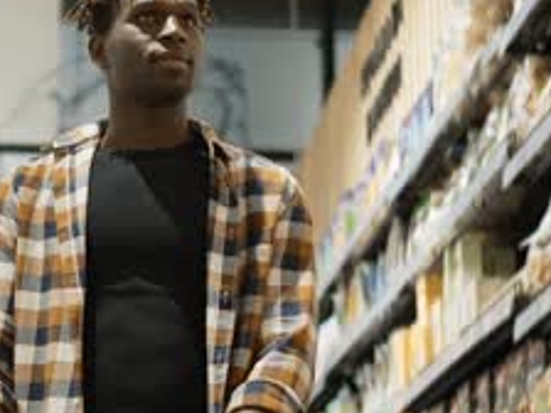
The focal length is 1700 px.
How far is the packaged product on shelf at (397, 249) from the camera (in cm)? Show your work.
Edge pixels: (396, 218), (393, 272)
Physical size ≈ 14.8 cm
Apparent size = √((396 − 393)² + (272 − 218)²) = 54 px
Depth = focal length × physical size ÷ apparent size = 1700 × 14.8 ÷ 54 = 465.9 cm
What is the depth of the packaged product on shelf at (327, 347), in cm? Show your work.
Edge pixels: (326, 319), (321, 372)
Physical size ≈ 17.3 cm
Apparent size = √((326 − 321)² + (372 − 319)²) = 53 px
Depth = focal length × physical size ÷ apparent size = 1700 × 17.3 ÷ 53 = 554.9 cm
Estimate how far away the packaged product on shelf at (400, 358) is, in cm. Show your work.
Edge pixels: (399, 328), (399, 388)
Physical size ≈ 15.6 cm
Apparent size = 388 − 328 = 60 px
Depth = focal length × physical size ÷ apparent size = 1700 × 15.6 ÷ 60 = 442.0 cm
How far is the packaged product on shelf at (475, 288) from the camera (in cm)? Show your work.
Edge pixels: (442, 325), (516, 252)
Physical size ≈ 23.3 cm
Apparent size = √((516 − 442)² + (325 − 252)²) = 104 px
Depth = focal length × physical size ÷ apparent size = 1700 × 23.3 ÷ 104 = 380.9 cm
